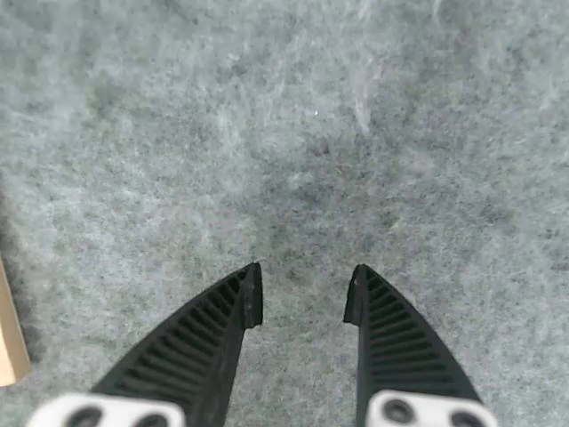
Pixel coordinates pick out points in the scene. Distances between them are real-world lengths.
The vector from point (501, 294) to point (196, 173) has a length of 12.0 cm.
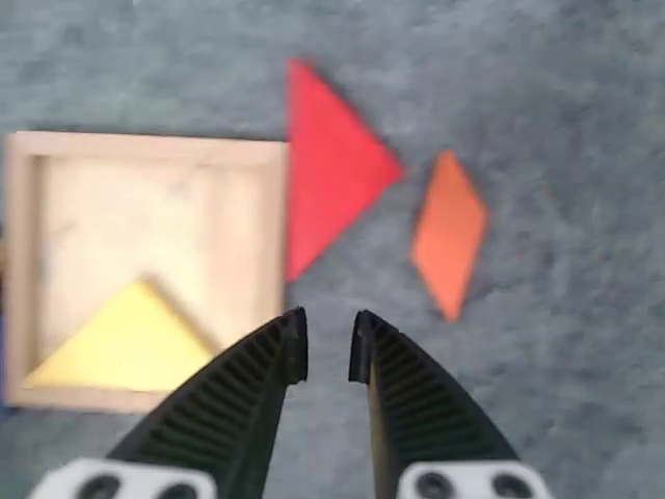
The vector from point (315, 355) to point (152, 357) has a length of 7.6 cm.
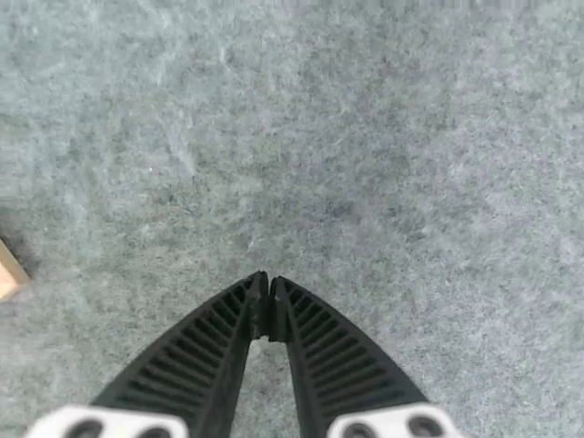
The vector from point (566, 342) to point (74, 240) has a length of 20.6 cm.
